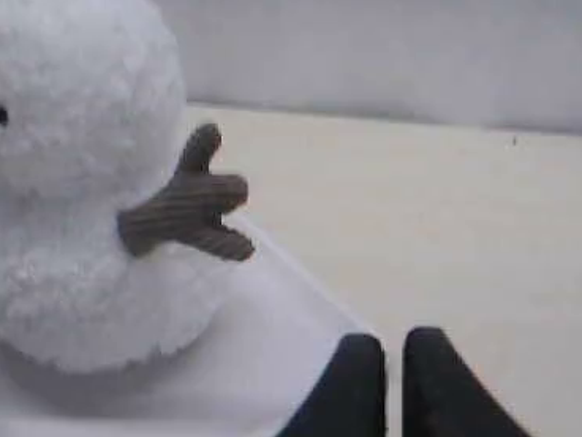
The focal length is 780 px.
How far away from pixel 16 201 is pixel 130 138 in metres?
0.057

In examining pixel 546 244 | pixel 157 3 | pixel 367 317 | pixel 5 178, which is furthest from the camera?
pixel 157 3

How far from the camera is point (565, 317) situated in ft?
1.551

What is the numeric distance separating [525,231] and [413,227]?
0.085 metres

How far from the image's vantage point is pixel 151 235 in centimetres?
34.2

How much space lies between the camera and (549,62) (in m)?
0.680

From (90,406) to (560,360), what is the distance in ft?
0.838

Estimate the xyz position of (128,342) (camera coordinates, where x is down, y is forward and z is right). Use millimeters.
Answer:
(58, 373, -75)

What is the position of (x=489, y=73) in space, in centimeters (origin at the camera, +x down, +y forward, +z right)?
(-13.1, 69.4, 18.0)

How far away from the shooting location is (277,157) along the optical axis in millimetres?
636

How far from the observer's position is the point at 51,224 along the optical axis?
339mm

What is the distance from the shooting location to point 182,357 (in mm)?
418

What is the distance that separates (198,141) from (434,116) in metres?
0.416

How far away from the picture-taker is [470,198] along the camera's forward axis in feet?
1.968

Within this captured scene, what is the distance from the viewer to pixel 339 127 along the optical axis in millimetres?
696

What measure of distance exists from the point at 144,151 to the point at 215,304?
0.333 feet

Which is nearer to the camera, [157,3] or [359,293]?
[359,293]

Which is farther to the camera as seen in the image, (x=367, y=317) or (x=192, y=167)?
(x=367, y=317)

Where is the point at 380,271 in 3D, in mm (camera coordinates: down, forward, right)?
(34, 501, 58)

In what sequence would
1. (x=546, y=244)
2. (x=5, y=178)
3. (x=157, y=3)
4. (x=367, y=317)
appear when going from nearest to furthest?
(x=5, y=178), (x=367, y=317), (x=546, y=244), (x=157, y=3)

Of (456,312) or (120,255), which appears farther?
(456,312)

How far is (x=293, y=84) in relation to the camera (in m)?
0.716

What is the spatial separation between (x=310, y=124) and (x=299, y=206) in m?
0.151
